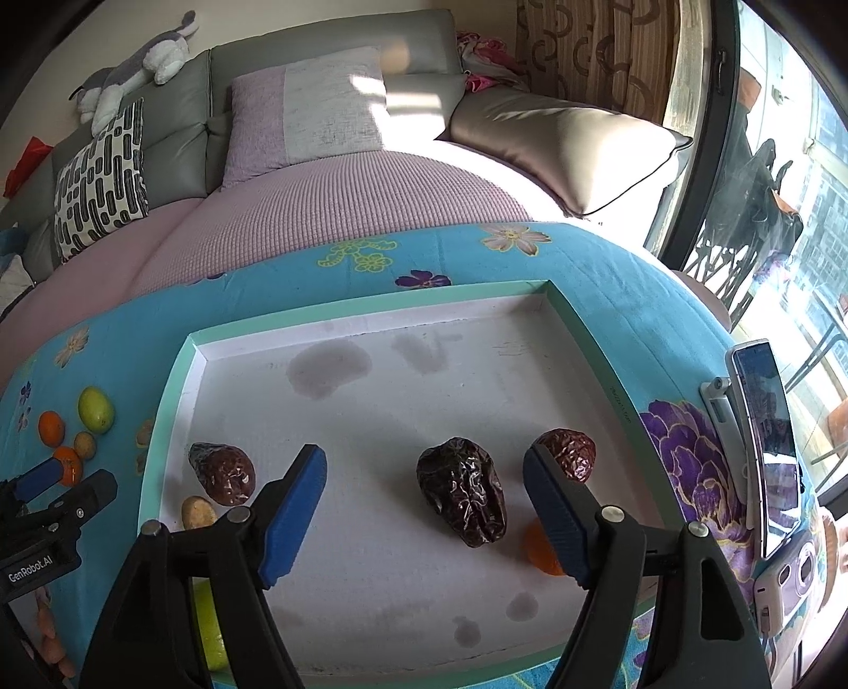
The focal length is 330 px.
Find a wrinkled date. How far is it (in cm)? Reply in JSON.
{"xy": [462, 497], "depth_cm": 13.9}
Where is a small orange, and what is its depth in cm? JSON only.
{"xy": [539, 549], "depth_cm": 12.7}
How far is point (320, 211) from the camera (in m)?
0.397
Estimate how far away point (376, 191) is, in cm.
42.1
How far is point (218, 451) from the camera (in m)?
0.150
